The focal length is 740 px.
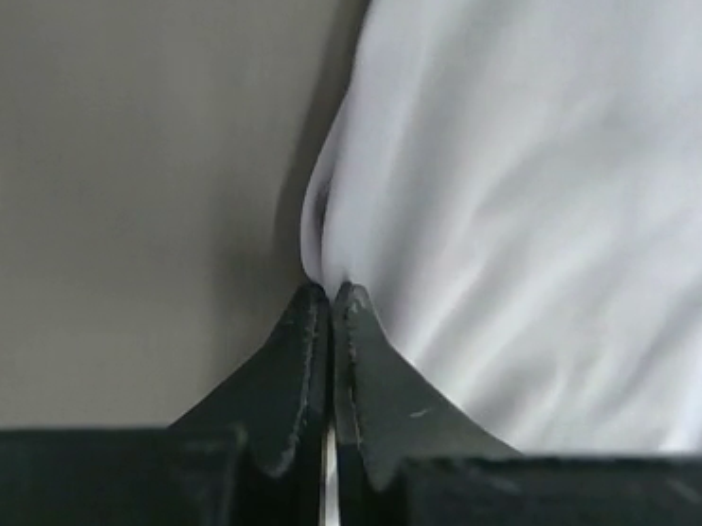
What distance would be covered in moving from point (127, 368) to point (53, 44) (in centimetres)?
6.2

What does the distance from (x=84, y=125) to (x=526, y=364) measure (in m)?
0.11

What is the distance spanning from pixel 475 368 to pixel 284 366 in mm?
78

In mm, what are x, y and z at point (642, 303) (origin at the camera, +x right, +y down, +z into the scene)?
(69, 9, 179)

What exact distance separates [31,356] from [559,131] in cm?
11.6

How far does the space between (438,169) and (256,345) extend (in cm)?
5.2

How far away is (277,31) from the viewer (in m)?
0.13

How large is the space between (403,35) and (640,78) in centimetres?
5.6

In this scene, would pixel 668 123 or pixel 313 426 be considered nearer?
pixel 313 426

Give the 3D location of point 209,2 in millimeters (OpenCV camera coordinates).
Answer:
(-26, -47, 129)

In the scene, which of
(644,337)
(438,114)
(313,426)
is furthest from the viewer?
(644,337)

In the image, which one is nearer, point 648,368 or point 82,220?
point 82,220

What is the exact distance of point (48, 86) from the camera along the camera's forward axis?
125 mm

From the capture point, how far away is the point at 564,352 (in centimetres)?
17.7

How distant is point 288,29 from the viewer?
0.14 m

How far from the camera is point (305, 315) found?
12.6 cm

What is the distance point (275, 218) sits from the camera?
145 millimetres

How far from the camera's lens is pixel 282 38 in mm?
135

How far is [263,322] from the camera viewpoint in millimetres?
151

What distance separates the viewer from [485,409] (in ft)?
0.57

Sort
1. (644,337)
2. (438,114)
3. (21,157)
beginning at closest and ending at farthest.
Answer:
(21,157) < (438,114) < (644,337)

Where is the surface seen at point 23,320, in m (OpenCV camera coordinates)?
(-0.061, 0.011, 0.136)

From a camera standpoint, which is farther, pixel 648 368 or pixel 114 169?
pixel 648 368
